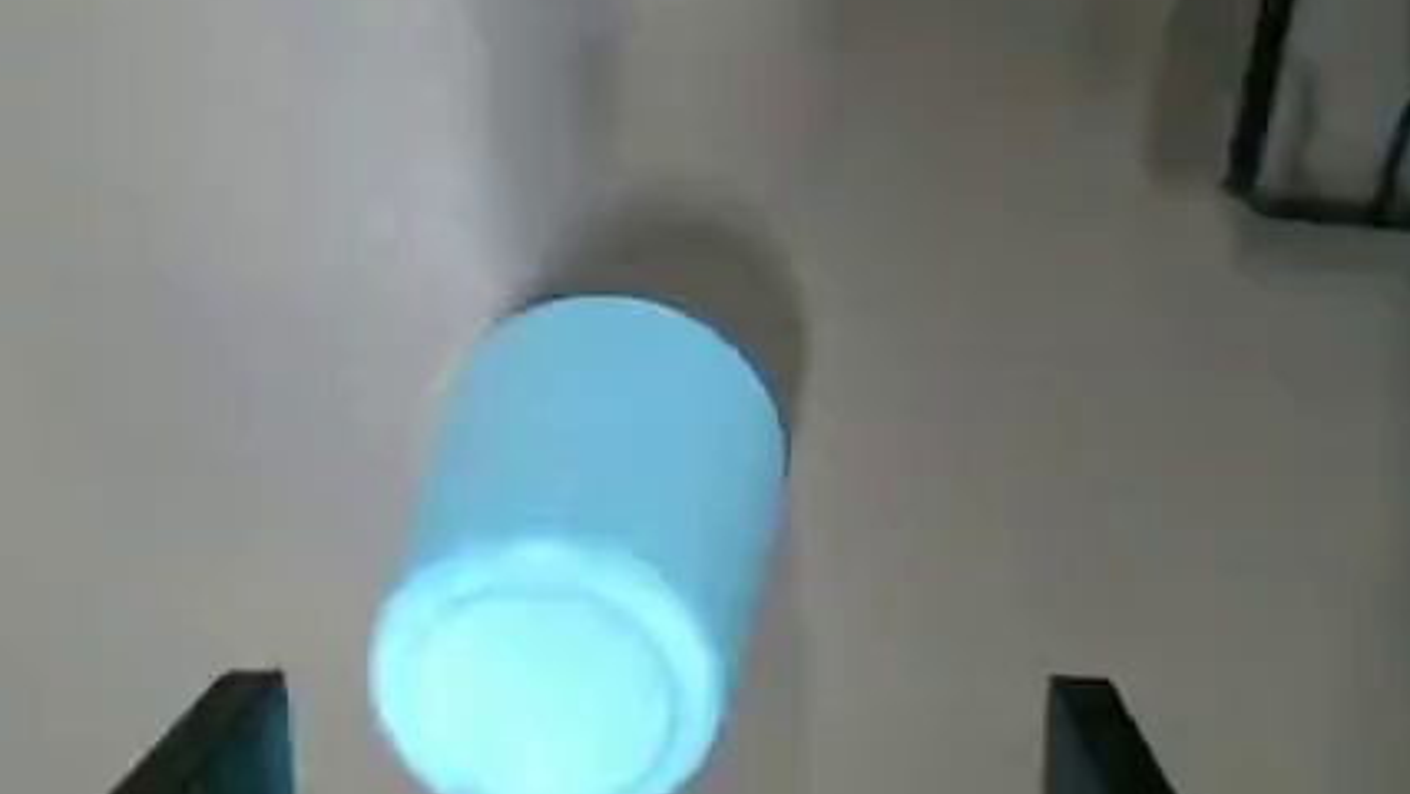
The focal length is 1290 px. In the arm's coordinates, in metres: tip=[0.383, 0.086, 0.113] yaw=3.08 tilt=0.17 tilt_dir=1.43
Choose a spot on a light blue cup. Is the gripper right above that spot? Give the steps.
Light blue cup: pixel (564, 620)
Going straight down, the gripper lands at: (698, 527)
Error right in the image: about -0.019 m
Error up in the image: about -0.006 m
Image right, in the arm's axes = (cos(yaw), sin(yaw)) = (cos(3.08), sin(3.08)) = (-0.998, 0.062)
Image up, in the arm's axes = (-sin(yaw), cos(yaw)) = (-0.062, -0.998)
Move = error right * image right + error up * image up = -0.019 * (-0.998, 0.062) + (-0.006) * (-0.062, -0.998) = (0.019, 0.005) m
New position = tip + move = (0.383, 0.086) + (0.019, 0.005) = (0.402, 0.091) m
Length of the move = sqrt(0.019^2 + 0.005^2) = 0.01965 m
Lined up (within 0.02 m)? 0.01965 < 0.02, so yes
